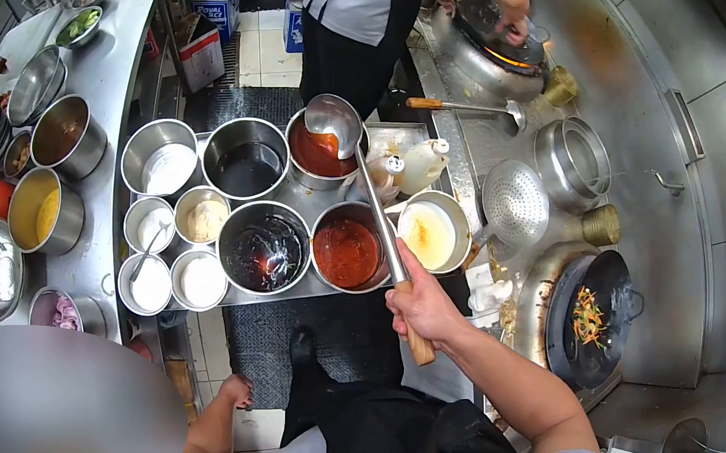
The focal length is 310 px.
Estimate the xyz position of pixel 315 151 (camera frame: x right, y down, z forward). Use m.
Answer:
(-0.098, -0.159, 0.634)

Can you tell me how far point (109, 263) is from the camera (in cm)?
46.3

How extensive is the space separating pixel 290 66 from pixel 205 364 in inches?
67.99

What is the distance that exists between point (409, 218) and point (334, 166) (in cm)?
20.5

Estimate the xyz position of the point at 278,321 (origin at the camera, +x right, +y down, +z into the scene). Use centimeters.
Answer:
(-38.3, 43.9, 133.5)

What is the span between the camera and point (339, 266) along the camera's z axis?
65.9 cm

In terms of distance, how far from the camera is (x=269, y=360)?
1.29 metres

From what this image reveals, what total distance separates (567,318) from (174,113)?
70.00 inches

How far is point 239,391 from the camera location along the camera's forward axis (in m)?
0.56

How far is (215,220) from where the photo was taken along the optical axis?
2.029 ft

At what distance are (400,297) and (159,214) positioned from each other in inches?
21.79

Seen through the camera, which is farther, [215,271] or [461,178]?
[461,178]

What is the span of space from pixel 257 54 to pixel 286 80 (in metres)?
0.30

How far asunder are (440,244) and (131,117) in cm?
108.2

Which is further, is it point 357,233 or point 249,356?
point 249,356

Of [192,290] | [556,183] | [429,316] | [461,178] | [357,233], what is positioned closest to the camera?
[429,316]

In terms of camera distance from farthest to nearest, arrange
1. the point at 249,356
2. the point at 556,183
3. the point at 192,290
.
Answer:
the point at 249,356
the point at 556,183
the point at 192,290

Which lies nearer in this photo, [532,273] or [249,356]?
[532,273]

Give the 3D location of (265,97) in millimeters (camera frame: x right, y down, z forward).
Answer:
(-538, -739, 1568)

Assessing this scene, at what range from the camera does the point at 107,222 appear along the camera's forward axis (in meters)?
0.47

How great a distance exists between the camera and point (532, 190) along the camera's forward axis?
86.7 centimetres

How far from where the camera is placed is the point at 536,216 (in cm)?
84.5

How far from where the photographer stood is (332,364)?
1.33 m
